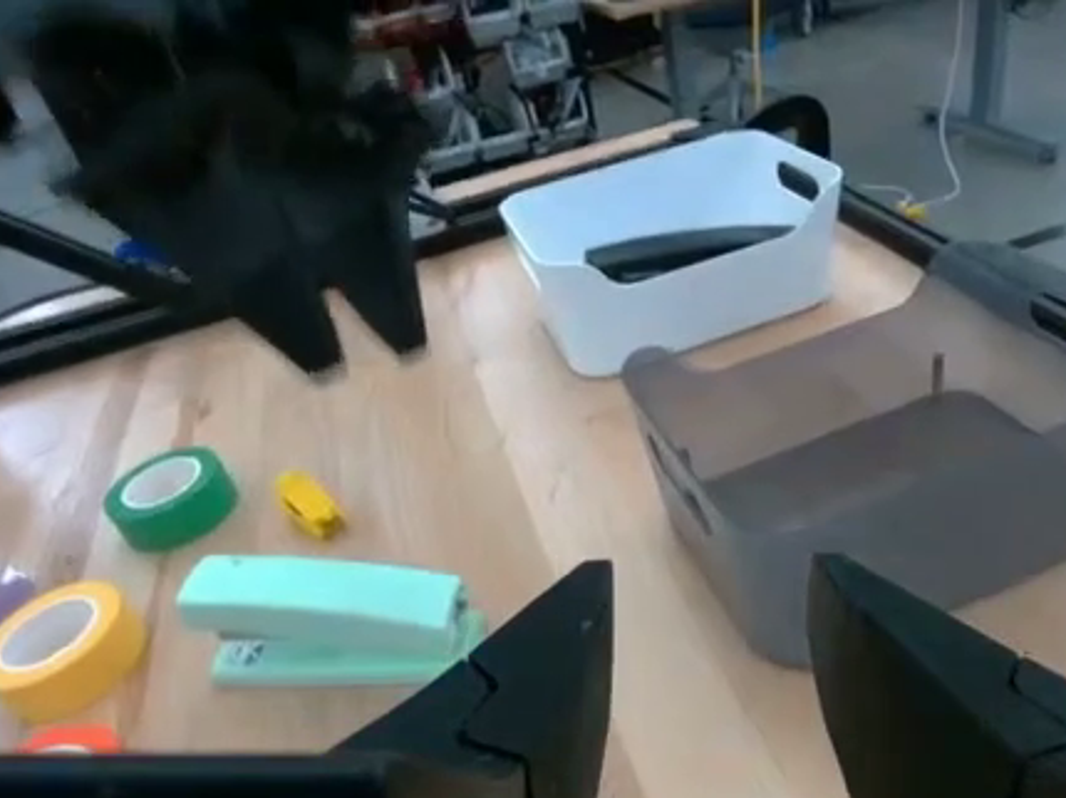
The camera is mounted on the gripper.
Which half of the frame is the worse place to drop a tool that must not touch the stapler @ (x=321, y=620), right or left?
a. right
b. left
=> b
Is the stapler closer to the right or left edge of the photo?
a. right
b. left
=> b
